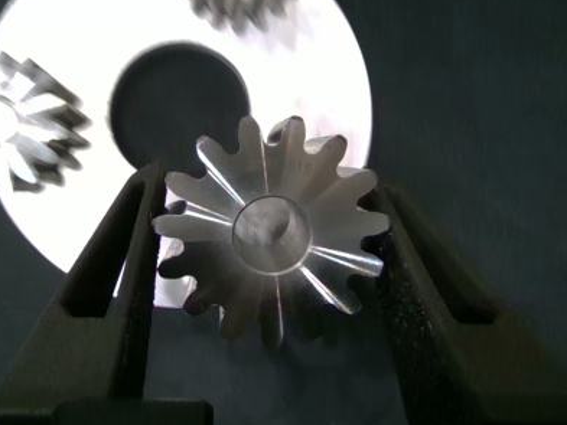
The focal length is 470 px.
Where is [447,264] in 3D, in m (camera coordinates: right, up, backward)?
(0.031, -0.010, -0.096)

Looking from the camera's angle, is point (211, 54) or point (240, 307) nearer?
point (240, 307)

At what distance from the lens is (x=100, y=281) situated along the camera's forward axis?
0.276ft

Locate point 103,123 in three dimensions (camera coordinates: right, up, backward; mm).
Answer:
(-63, 31, -156)

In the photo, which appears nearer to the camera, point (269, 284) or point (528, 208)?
point (269, 284)

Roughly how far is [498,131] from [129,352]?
168 millimetres

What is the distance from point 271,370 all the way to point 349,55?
0.12m

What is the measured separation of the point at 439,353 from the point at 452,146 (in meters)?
0.12

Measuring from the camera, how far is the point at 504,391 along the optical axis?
74 millimetres

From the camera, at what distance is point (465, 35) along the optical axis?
0.616 feet

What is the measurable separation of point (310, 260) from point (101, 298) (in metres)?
0.04

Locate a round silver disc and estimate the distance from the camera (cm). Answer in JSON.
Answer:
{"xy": [338, 94], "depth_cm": 17.1}

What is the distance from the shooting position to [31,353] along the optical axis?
2.64 inches

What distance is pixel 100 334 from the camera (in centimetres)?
7.0

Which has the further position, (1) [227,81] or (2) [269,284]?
(1) [227,81]

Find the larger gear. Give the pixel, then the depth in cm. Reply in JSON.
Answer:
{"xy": [273, 245], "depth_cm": 9.9}

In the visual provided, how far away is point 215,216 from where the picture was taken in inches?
3.86

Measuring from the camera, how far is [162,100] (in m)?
0.16

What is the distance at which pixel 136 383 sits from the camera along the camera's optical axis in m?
0.08
